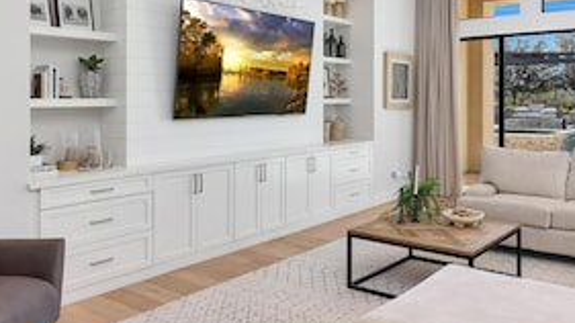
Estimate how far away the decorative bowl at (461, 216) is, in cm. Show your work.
Endpoints: (443, 214), (484, 217)
Physical span ≈ 29.6 cm
Span in the image = sqrt((484 - 443)^2 + (217 - 214)^2) = 41 px
Focal length ≈ 550 px
Distance from the camera = focal length * physical span / span in the image = 550 * 29.6 / 41 = 397.1 cm
